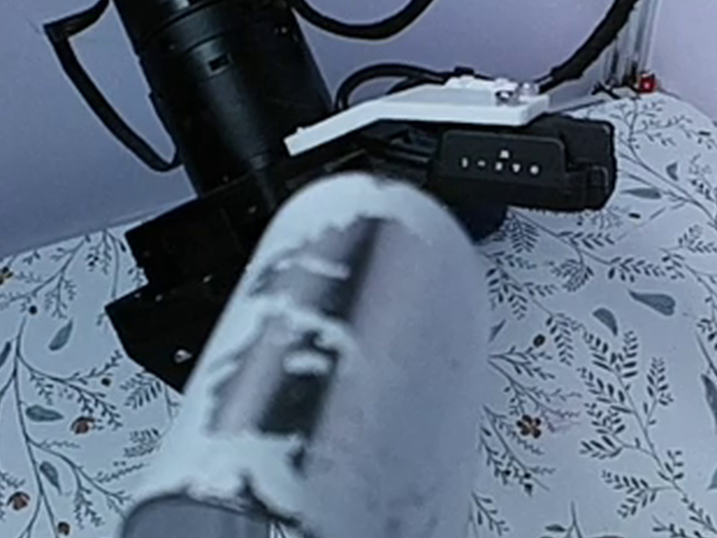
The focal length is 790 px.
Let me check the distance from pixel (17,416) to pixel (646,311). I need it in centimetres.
Around 37.7 cm.

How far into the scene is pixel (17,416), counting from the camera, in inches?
Around 16.1 in.

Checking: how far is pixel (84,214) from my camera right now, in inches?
Around 23.8 in.

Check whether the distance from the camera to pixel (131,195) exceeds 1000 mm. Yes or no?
No.

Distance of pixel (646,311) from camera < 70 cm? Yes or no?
Yes.

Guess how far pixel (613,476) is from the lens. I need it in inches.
Around 14.9 in.

